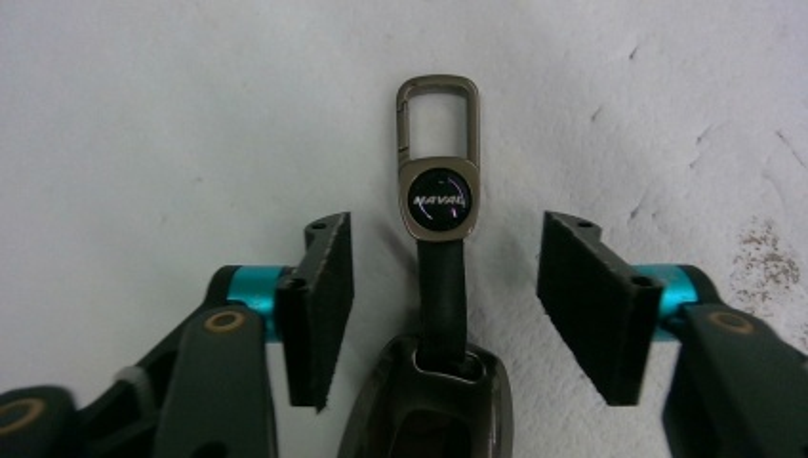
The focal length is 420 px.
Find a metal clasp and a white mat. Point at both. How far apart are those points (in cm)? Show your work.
Metal clasp: pixel (437, 109), depth: about 11.0 cm
White mat: pixel (143, 115), depth: about 11.3 cm
Offset across the image: about 8.1 cm
Depth offset = 11.3 - 11.0 = 0.3 cm
Distance = sqrt(offset across the image^2 + depth offset^2) = sqrt(8.1^2 + 0.3^2) = 8.1 cm
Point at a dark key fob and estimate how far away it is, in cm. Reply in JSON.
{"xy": [431, 409], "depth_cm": 9.2}
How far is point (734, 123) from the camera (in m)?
0.109
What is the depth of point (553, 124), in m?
0.110
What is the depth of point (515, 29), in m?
0.111
